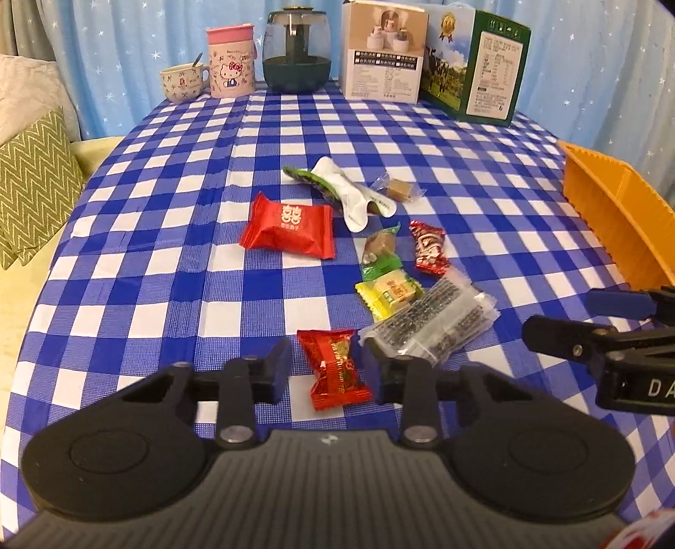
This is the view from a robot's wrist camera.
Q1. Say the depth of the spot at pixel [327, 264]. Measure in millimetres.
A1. approximately 229 mm

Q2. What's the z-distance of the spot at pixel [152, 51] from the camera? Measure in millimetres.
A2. approximately 662 mm

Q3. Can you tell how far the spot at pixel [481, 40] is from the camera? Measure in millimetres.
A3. approximately 345 mm

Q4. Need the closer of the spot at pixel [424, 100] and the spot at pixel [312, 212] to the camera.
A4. the spot at pixel [312, 212]

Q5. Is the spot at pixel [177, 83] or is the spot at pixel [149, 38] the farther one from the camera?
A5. the spot at pixel [149, 38]

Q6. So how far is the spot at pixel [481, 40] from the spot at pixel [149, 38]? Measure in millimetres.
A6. approximately 881 mm

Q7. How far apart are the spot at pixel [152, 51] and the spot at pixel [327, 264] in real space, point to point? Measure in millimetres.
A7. approximately 934 mm

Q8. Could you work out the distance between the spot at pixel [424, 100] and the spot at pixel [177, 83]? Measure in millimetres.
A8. approximately 465 mm

